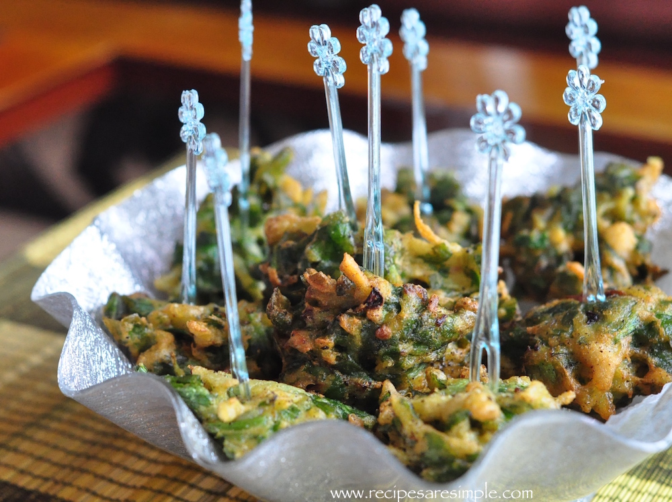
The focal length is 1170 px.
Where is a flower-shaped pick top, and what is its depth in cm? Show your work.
Location: (496, 123)
Opposite edges: (492, 93), (504, 159)
Span in the image = √((504 − 492)² + (159 − 93)²) = 67 px
Real span ≈ 1.5 cm
Distance from the camera = focal length × real span ÷ span in the image = 1170 × 1.5 ÷ 67 = 26.2 cm
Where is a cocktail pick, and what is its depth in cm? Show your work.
Location: (497, 149)
Opposite edges: (493, 391), (499, 91)
Span in the image = √((499 − 493)² + (391 − 91)²) = 300 px
Real span ≈ 6.8 cm
Distance from the camera = focal length × real span ÷ span in the image = 1170 × 6.8 ÷ 300 = 26.5 cm
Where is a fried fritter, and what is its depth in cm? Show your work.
Location: (365, 335)
Opposite edges: (275, 333), (470, 335)
Span in the image = √((470 − 275)² + (335 − 333)²) = 195 px
Real span ≈ 4.8 cm
Distance from the camera = focal length × real span ÷ span in the image = 1170 × 4.8 ÷ 195 = 28.8 cm
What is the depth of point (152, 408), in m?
0.27
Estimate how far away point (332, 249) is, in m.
0.30
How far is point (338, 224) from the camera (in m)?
0.30
